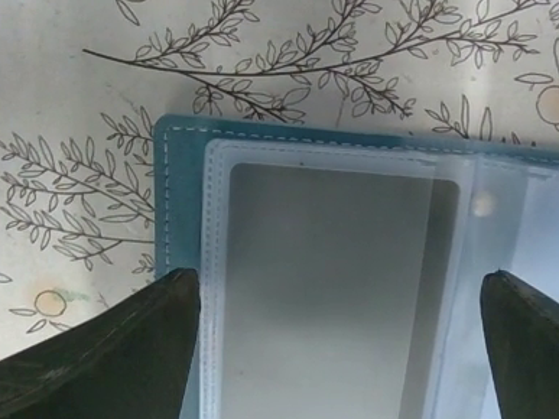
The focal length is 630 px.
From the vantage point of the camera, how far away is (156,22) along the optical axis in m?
0.146

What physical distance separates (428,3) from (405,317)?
0.254ft

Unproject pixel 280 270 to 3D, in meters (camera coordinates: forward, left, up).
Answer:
(0.157, -0.001, -0.015)

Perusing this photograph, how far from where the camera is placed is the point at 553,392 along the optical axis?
3.77 inches

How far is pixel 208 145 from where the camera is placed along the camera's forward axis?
0.486 ft

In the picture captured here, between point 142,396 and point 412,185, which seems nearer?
point 142,396

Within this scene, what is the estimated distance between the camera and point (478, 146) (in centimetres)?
14.7

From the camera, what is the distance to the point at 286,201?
15.1cm

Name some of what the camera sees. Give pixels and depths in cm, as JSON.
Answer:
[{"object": "card holder", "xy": [447, 231], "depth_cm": 15.1}, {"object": "grey credit card", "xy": [324, 231], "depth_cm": 15.3}]

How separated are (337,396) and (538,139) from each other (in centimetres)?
8.6

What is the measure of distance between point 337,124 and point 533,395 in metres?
0.076

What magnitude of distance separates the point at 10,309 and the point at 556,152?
149 millimetres

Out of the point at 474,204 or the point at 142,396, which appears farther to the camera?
the point at 474,204

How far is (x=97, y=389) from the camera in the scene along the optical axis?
9.4 centimetres

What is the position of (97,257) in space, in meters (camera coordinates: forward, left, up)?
(0.169, 0.047, -0.013)

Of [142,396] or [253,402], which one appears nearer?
[142,396]

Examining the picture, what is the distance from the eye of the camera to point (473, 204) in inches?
5.87

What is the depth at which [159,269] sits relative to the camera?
0.163m
